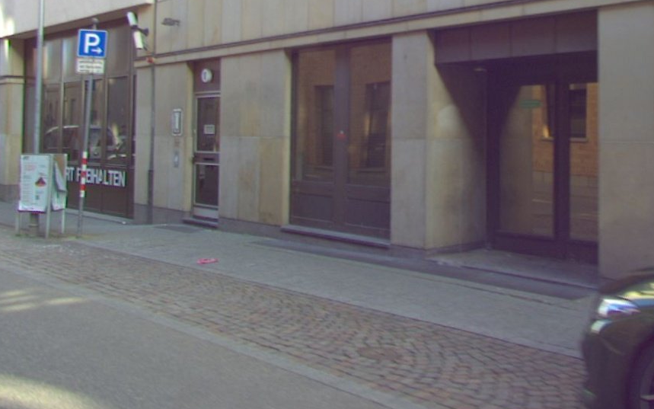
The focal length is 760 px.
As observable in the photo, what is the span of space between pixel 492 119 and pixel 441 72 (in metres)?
1.05

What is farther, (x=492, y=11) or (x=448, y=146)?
(x=448, y=146)

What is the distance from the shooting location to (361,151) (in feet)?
35.0

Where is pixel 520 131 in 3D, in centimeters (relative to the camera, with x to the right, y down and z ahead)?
(258, -93, 991)

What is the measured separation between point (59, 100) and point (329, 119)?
10357mm

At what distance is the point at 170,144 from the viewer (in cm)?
1408

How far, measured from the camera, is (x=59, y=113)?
1922cm

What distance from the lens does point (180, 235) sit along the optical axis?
13.0 m

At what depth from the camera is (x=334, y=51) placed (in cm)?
1041

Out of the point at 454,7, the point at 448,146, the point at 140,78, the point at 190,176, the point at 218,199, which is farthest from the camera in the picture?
the point at 140,78

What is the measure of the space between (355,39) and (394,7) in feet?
2.60

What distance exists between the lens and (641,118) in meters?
6.59

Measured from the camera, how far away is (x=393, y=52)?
1000 cm

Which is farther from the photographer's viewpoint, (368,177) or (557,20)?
(368,177)

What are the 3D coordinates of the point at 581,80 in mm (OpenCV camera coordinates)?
(2930, -1370, 8390)

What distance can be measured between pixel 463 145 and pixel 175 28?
21.9 ft

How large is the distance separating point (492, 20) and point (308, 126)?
167 inches

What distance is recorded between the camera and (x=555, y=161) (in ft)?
28.7

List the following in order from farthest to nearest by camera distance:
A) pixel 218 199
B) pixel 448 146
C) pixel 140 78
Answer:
pixel 140 78
pixel 218 199
pixel 448 146

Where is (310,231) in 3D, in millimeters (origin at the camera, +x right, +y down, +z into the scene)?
(-209, 350, 10971)

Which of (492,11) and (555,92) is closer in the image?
(492,11)

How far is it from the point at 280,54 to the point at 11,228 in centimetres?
673

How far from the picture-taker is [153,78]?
14.5 metres
